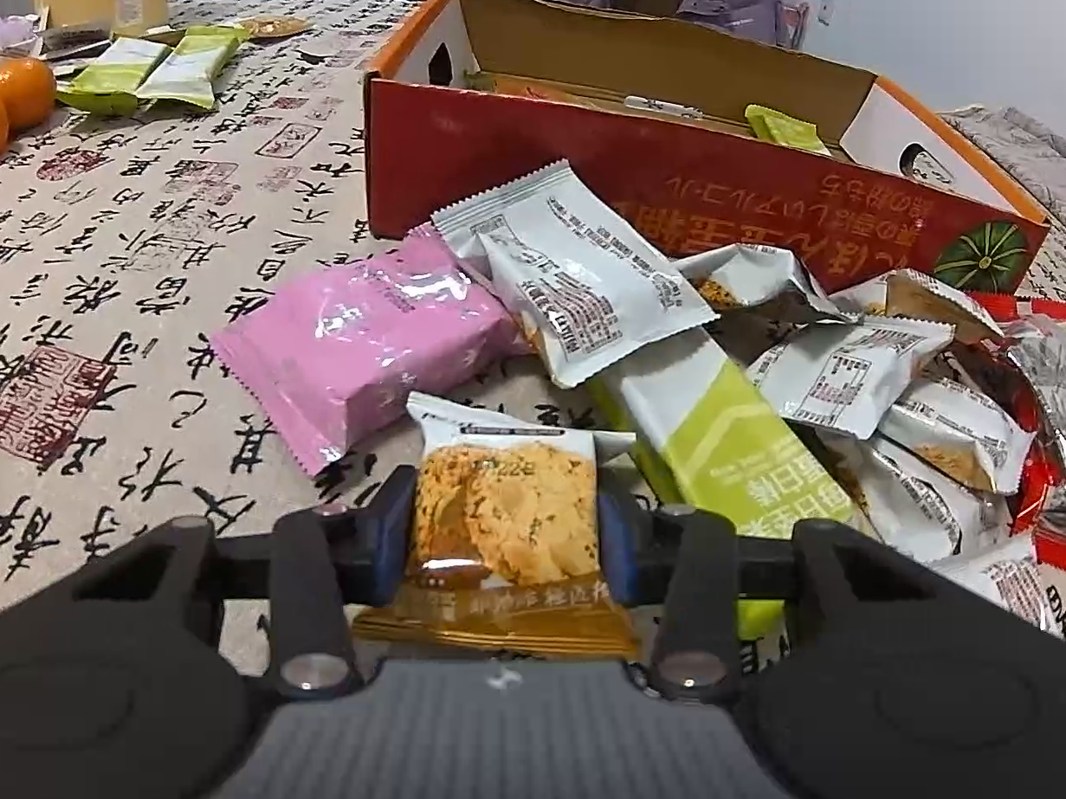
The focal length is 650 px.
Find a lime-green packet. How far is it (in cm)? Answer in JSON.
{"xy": [716, 448], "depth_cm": 17.0}
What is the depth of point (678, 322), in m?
0.195
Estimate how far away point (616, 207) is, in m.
0.251
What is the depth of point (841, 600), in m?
0.069
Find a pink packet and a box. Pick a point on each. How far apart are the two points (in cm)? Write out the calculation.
Pink packet: pixel (340, 343), depth ~ 18.6 cm
Box: pixel (903, 194), depth ~ 23.3 cm
Difference across the image ~ 22.5 cm
Depth difference = 23.3 - 18.6 = 4.7 cm
Total distance = sqrt(difference across the image**2 + depth difference**2) = sqrt(22.5**2 + 4.7**2) = 23.0 cm
